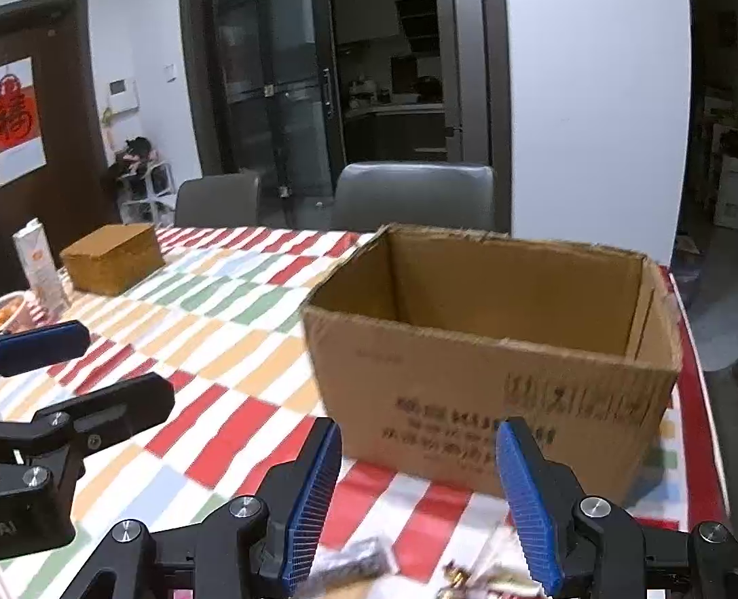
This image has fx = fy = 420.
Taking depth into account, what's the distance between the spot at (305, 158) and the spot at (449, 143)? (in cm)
65.8

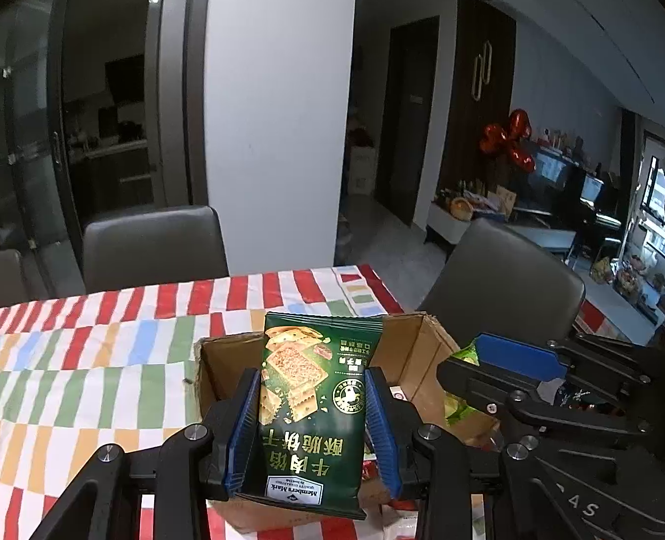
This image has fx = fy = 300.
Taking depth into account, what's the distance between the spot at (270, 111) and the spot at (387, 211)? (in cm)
227.4

